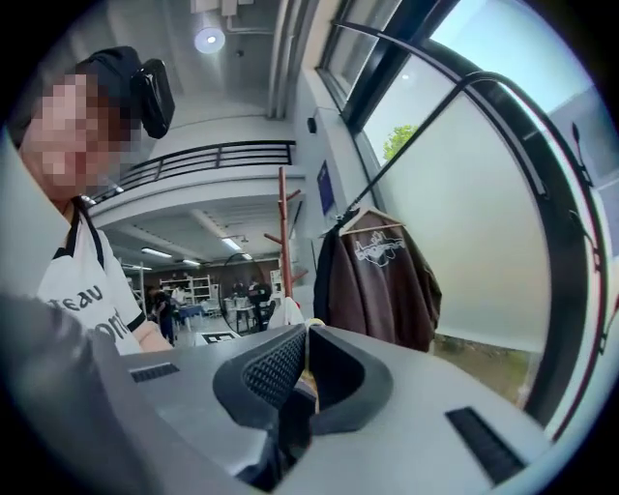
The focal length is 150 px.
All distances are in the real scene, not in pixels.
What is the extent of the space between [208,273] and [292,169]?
5.078 metres

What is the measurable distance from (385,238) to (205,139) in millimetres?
3778

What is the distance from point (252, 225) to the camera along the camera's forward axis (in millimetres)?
3671

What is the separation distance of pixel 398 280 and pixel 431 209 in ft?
1.587

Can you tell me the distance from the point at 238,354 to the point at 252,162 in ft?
9.638

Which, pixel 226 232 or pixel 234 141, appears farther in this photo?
pixel 226 232

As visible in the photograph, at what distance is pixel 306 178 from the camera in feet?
6.652

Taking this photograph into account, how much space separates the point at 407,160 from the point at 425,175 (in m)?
0.187

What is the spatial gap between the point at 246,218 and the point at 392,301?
337.3cm

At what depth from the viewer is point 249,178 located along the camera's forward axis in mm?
1961

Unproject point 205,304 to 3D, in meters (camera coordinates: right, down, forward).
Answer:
(-3.835, 1.976, 4.510)

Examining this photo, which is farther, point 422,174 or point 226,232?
point 226,232

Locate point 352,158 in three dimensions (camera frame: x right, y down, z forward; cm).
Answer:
(37.2, -80.8, 112.2)

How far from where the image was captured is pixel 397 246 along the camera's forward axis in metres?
0.686

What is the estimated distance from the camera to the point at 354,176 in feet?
3.544

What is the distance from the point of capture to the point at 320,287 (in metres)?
0.637

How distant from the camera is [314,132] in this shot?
1375 mm

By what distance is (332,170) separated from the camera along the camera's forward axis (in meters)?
1.142

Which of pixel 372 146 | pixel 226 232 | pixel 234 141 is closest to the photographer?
pixel 372 146

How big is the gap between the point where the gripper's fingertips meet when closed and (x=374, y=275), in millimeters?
552

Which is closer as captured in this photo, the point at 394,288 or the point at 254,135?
the point at 394,288

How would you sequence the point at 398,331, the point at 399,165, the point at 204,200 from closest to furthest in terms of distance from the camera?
1. the point at 398,331
2. the point at 399,165
3. the point at 204,200

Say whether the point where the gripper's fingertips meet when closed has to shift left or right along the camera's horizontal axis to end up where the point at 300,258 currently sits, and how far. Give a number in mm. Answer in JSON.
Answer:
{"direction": "left", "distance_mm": 141}

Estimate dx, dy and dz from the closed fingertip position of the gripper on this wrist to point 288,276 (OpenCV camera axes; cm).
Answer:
(-8.2, 5.5, 49.7)

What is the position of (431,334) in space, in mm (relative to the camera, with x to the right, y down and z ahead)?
(585, 402, 519)

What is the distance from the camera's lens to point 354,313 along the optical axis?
1.697 feet

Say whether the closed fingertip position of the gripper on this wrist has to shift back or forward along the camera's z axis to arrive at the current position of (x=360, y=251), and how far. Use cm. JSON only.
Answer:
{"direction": "forward", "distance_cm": 50.5}
